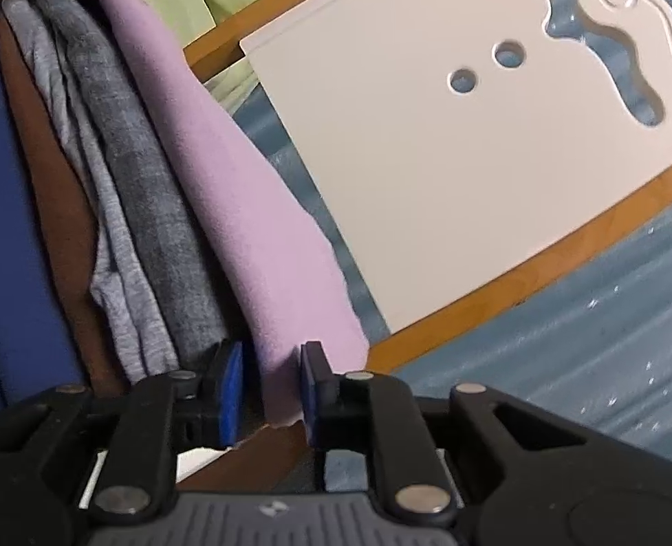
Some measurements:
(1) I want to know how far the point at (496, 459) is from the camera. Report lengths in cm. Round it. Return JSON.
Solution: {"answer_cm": 7}
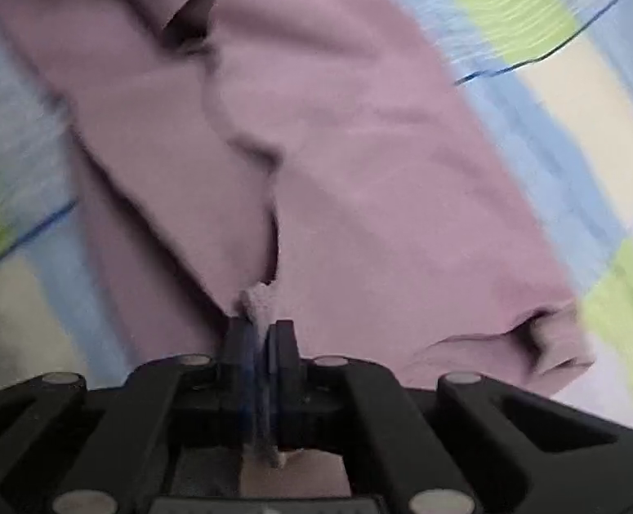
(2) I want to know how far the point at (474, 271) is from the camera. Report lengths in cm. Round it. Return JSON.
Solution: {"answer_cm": 29}
